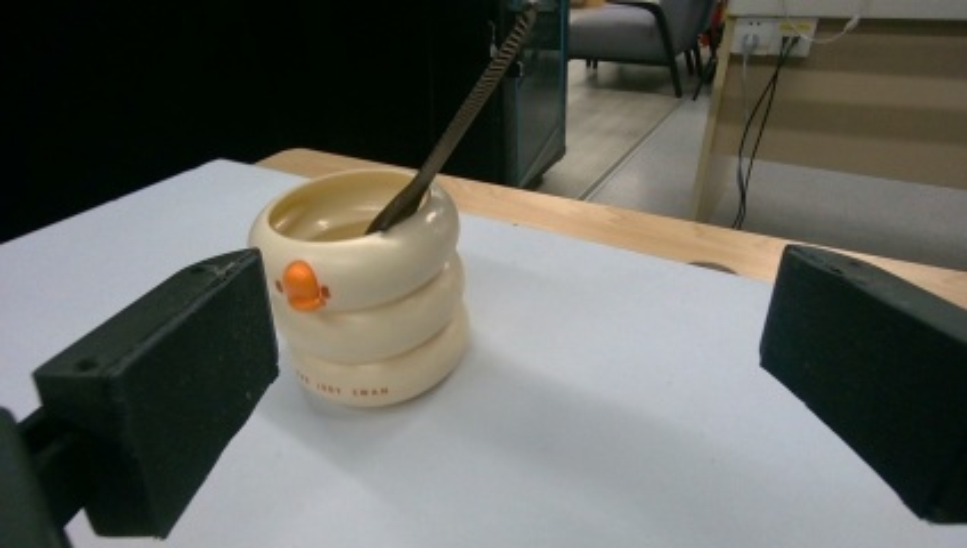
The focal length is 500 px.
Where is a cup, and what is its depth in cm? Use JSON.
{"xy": [366, 309], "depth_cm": 22.4}
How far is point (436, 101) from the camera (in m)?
1.44
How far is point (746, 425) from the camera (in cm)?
23.8
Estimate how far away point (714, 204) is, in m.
1.80
